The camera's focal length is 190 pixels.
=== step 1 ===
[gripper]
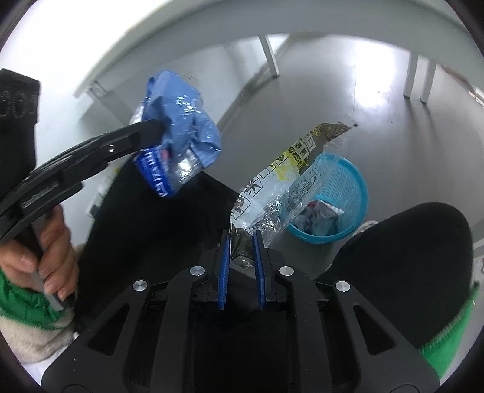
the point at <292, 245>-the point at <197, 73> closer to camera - the point at <292, 245>
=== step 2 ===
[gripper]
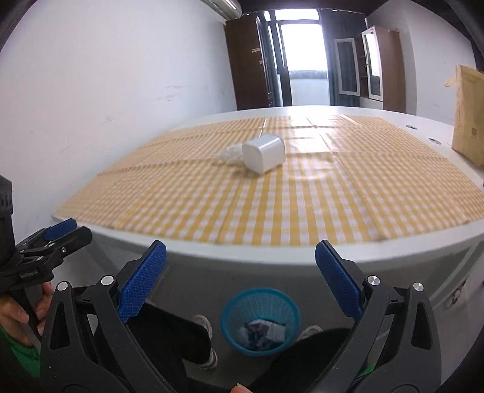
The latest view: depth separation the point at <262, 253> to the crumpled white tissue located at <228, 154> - 8.5 inches
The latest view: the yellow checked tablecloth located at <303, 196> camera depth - 10.4 inches
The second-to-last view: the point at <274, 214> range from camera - 5.7 inches
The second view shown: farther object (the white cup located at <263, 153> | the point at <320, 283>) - the point at <320, 283>
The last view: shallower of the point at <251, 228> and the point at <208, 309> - the point at <251, 228>
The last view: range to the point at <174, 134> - 34.5 inches
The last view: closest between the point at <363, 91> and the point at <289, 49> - the point at <363, 91>
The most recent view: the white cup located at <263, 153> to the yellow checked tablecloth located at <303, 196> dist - 4.1 inches
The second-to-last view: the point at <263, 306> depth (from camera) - 2.7 inches
